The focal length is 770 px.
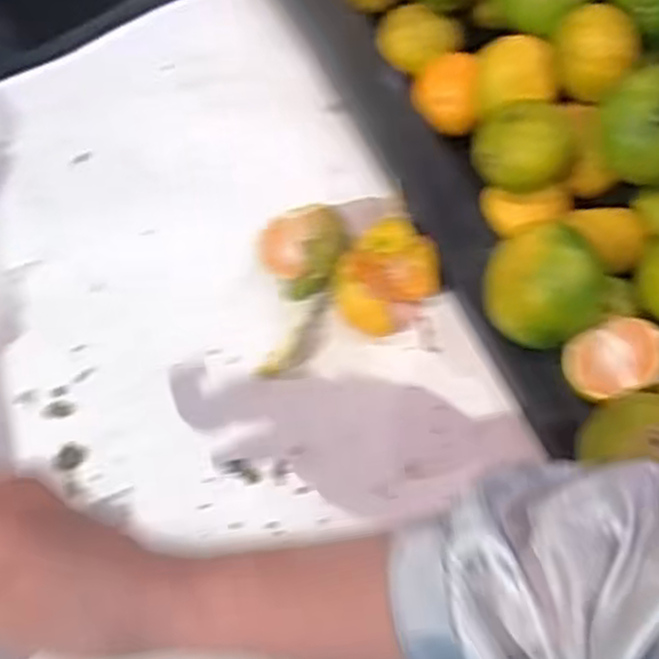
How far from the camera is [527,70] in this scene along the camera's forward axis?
1.785ft

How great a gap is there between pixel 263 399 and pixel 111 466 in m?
0.116

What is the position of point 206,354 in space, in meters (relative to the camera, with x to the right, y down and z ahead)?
(-0.085, 0.024, 0.571)

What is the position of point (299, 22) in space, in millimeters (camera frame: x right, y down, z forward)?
(-17, -232, 682)

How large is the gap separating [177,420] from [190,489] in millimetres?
53

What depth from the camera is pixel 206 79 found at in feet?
2.241

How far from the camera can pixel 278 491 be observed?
51.0 centimetres

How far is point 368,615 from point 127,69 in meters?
0.549

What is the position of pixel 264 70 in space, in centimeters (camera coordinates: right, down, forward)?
(-4.6, -19.3, 67.3)

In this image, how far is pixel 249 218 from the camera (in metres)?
0.617

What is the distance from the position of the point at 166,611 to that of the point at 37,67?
55.6 centimetres

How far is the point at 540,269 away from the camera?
44.2 centimetres

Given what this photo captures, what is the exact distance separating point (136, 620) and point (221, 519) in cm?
21.7

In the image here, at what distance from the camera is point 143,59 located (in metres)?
0.708

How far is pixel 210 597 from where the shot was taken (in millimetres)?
297

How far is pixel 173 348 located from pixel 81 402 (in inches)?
2.98

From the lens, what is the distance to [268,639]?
0.950ft

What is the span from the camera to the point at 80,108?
691 millimetres
